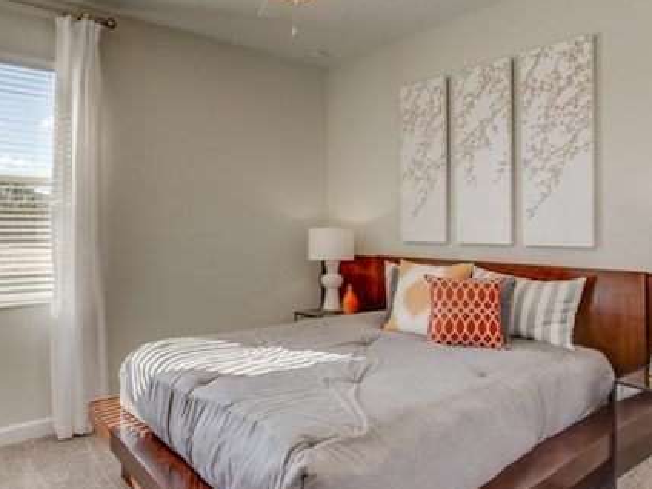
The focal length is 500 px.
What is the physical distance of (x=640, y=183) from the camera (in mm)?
2695

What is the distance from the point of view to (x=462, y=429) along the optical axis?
5.44 ft

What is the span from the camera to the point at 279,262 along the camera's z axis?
4.13 meters

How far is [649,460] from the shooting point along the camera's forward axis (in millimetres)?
2201

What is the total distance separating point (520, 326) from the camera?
2.74m

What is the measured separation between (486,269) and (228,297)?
1.87 m

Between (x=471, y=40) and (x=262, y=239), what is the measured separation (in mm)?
2072

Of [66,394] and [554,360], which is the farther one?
[66,394]

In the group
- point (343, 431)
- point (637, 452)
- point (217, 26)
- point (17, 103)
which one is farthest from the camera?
point (217, 26)

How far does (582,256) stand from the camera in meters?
2.92

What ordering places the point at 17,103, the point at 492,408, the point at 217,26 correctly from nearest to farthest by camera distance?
1. the point at 492,408
2. the point at 17,103
3. the point at 217,26

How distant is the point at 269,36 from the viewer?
363cm

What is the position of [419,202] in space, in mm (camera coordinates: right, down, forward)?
(666, -308, 3677)

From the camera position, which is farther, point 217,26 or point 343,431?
point 217,26

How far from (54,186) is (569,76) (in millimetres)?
3031

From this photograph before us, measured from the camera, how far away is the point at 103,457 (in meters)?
2.67

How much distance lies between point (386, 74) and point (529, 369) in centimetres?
258

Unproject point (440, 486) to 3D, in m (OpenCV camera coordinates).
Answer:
(0.34, 0.72, 1.54)

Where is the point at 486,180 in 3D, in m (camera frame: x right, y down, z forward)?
(1.02, -0.41, 3.28)

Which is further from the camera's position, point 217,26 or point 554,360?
point 217,26

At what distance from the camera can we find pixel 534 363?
222 cm

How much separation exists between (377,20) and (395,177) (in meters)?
1.13

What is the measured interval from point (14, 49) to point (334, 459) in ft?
9.56
